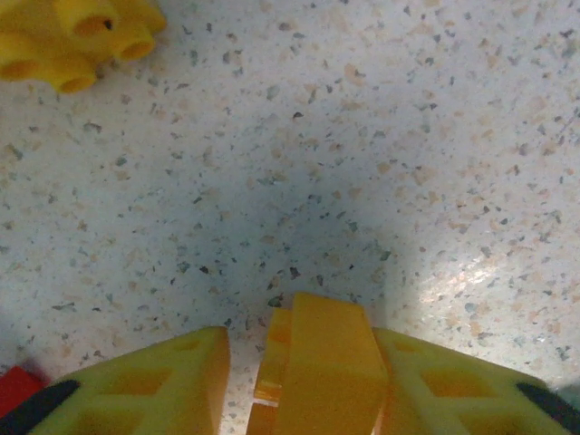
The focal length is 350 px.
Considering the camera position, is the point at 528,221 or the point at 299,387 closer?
the point at 299,387

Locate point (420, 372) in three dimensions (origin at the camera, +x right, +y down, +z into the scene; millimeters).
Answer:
(25, 30, 67)

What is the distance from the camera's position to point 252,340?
99 millimetres

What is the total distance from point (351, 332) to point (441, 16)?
75mm

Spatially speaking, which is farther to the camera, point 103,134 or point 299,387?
point 103,134

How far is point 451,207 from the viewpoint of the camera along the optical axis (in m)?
0.089

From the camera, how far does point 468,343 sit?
0.097 metres

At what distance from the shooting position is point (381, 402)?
0.220 feet

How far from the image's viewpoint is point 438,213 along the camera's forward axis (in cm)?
9.0

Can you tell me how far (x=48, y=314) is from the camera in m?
0.099

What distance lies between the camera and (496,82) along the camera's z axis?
0.083m

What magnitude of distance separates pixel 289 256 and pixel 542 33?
0.261 feet

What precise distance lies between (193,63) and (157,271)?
0.054 meters

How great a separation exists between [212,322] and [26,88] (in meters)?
0.076

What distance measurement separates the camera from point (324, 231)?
9.2 centimetres

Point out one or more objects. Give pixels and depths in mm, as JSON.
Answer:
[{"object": "studded yellow lego", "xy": [72, 42], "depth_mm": 68}, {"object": "plain yellow lego", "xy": [317, 362], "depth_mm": 66}]

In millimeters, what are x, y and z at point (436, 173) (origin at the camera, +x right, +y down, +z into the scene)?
(37, -11, 88)
